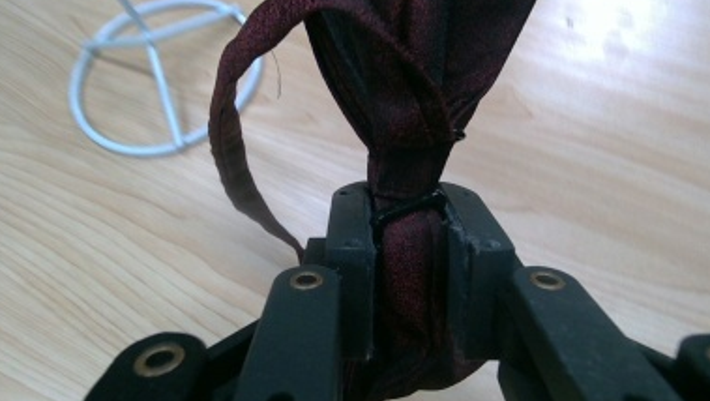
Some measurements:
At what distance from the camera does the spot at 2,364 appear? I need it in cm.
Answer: 22.9 centimeters.
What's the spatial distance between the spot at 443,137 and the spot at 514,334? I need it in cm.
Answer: 4.0 centimeters.
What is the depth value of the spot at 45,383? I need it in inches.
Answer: 8.8 inches.
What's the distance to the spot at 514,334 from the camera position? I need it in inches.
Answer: 2.8 inches.
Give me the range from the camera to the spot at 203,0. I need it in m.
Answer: 0.314 meters.
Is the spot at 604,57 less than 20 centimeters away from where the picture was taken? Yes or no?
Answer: No.
